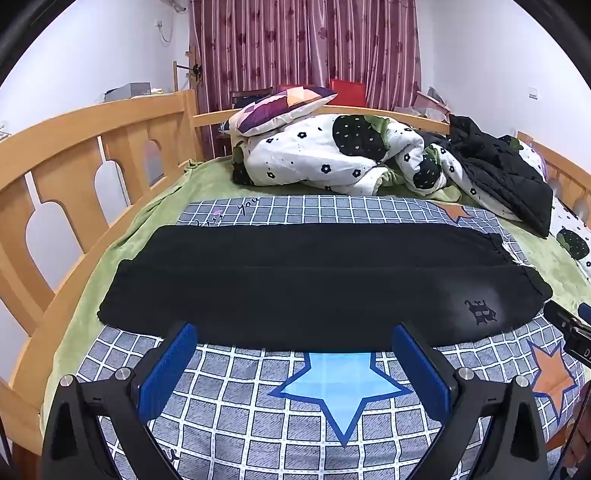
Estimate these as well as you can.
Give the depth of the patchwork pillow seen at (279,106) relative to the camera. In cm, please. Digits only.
65.0

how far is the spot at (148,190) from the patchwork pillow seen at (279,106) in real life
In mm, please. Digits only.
507

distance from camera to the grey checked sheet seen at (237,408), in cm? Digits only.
21.8

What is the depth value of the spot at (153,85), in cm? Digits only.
119.2

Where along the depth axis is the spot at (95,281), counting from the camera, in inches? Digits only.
14.6

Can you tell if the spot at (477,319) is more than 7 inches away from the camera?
yes

